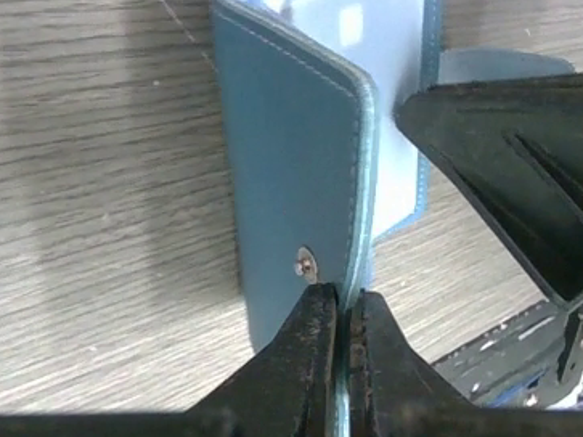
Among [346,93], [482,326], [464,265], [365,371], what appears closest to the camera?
[365,371]

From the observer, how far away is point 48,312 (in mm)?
180

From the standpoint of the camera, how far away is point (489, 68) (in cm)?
24.0

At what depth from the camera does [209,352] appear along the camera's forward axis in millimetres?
225

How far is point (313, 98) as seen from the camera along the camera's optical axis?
13.6cm

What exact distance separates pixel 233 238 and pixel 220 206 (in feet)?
0.044

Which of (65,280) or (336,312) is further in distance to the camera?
(65,280)

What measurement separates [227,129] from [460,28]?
0.104 meters

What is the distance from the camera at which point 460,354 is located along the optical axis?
0.345m

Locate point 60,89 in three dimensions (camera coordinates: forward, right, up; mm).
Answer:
(157, -50, 28)

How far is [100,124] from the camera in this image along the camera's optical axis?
16.7cm

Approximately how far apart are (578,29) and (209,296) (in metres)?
0.196

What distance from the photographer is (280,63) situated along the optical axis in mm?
144

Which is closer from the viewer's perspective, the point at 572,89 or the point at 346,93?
the point at 346,93

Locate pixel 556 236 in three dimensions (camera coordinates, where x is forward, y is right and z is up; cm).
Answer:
(20.1, 7.9, -0.6)

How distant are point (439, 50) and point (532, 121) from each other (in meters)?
0.049

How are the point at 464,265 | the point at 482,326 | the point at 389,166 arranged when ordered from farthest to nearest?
the point at 482,326, the point at 464,265, the point at 389,166

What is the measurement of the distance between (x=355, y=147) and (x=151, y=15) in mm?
67

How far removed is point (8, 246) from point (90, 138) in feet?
0.102

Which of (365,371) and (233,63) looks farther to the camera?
(233,63)

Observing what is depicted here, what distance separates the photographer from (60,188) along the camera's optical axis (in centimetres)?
16.8

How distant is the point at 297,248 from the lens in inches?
6.27

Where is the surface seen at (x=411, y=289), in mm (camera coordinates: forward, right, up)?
(290, 51, -30)
